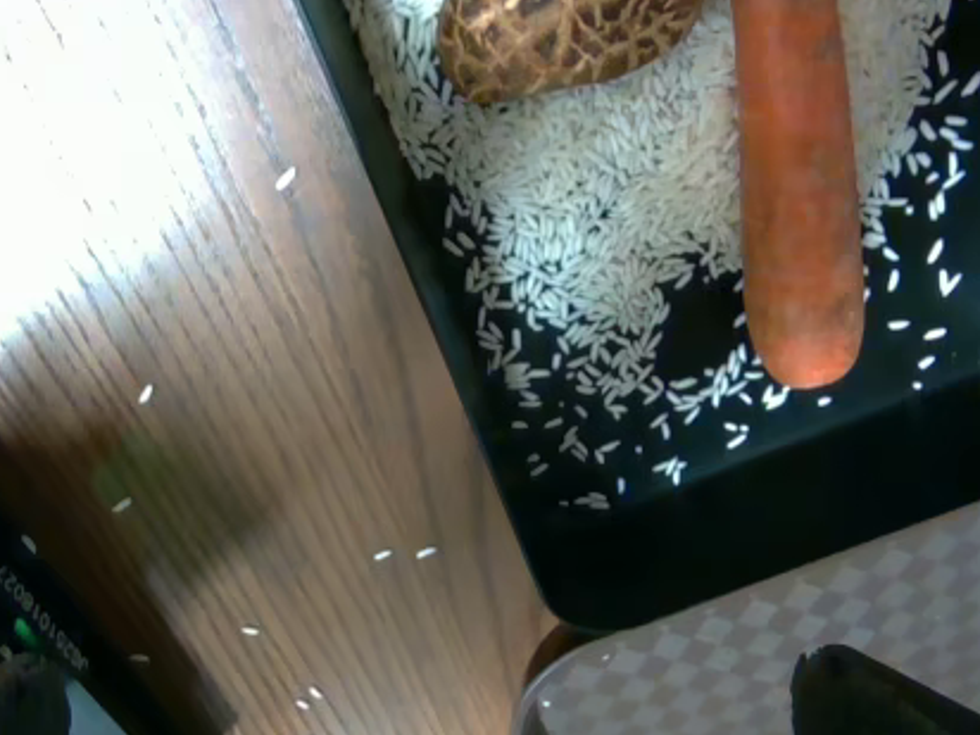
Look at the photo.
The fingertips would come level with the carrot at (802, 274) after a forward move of 114 mm.
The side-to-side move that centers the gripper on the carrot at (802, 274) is 91 mm right.
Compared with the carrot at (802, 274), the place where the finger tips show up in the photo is lower.
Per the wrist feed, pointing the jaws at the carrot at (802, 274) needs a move up.
